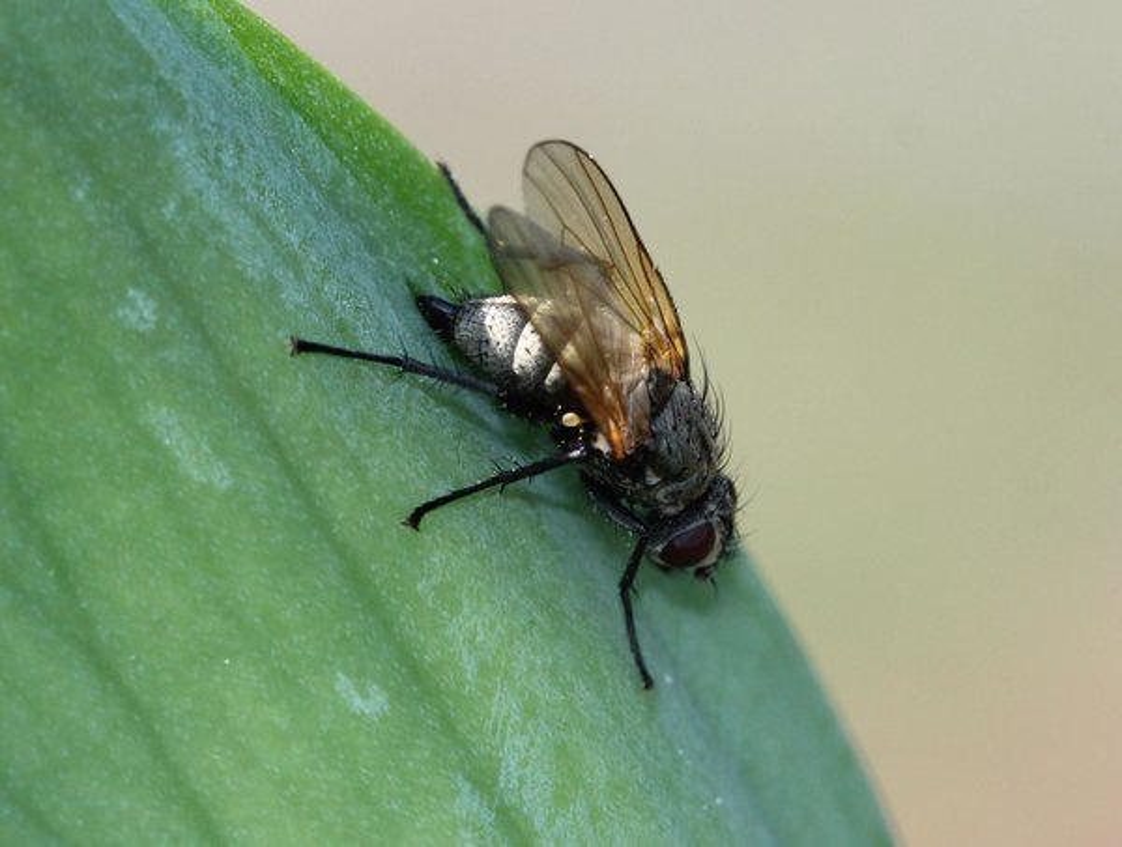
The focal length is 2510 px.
Can you tell how far the fly is from the camera?
[A] 4.8 cm [B] 2.4 cm [C] 1.2 cm [D] 0.6 cm
Answer: [A]
Work out how far the spot at pixel x=14, y=116 is from the camera's viewpoint.
[A] 1.8 cm [B] 6.9 cm [C] 3.5 cm [D] 0.9 cm
Answer: [C]
What depth does the camera see the spot at pixel x=27, y=614 at?
[A] 2.4 cm [B] 1.1 cm [C] 3.5 cm [D] 1.7 cm
Answer: [C]
The spot at pixel x=36, y=698 is how far from the camera?
[A] 6.9 cm [B] 3.6 cm [C] 13.4 cm
Answer: [B]
